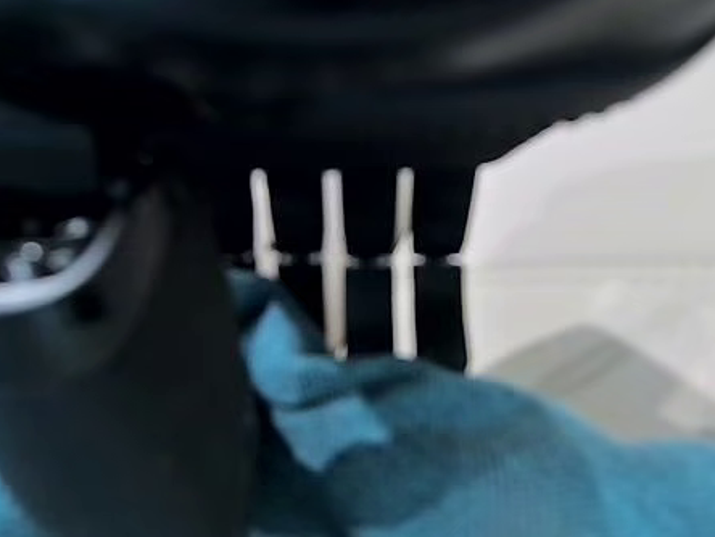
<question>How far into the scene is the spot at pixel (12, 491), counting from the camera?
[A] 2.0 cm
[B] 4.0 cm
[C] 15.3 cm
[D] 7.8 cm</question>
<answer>[D]</answer>
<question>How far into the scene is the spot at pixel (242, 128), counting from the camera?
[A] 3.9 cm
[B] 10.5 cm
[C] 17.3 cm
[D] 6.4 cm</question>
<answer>[D]</answer>
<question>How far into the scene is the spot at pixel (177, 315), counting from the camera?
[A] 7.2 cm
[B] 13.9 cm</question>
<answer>[A]</answer>
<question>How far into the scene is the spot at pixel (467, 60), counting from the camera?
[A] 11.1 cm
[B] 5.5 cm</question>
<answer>[B]</answer>
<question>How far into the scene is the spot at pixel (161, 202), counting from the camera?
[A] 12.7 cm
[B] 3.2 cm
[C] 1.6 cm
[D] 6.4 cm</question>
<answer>[D]</answer>
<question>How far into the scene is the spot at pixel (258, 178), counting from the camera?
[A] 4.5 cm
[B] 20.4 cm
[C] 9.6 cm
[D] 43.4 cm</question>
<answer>[C]</answer>
